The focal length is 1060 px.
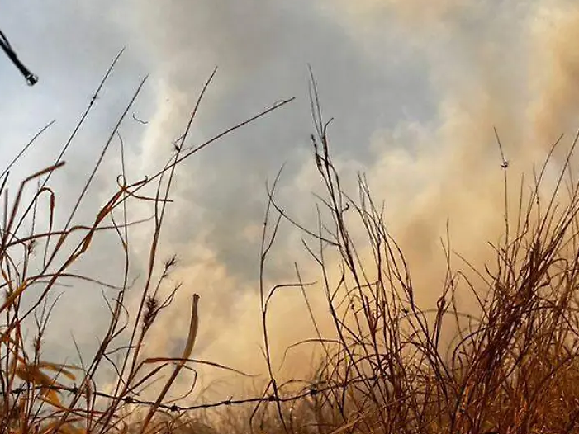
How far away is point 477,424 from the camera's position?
6.98ft

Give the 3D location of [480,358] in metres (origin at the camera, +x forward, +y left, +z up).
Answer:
(2.20, -0.38, -0.29)

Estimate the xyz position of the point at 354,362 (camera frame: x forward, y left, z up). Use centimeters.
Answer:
(231, -14, -31)

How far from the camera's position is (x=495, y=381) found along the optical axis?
2179 millimetres

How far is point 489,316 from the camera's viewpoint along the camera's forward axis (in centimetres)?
221

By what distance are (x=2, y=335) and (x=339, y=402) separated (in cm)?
95

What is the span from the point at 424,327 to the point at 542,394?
15.6 inches

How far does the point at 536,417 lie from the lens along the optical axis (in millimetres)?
2292

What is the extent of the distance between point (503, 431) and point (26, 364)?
1.01 meters

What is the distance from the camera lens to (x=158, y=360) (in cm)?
169

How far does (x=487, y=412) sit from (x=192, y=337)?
89 cm

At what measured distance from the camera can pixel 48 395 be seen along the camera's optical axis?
1864 mm

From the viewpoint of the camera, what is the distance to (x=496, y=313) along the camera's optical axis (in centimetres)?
221

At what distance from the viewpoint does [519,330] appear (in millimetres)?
2207

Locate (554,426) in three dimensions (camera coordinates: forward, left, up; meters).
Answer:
(2.39, -0.57, -0.46)

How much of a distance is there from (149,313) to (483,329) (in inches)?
32.1

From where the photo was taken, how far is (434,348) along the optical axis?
87.6 inches
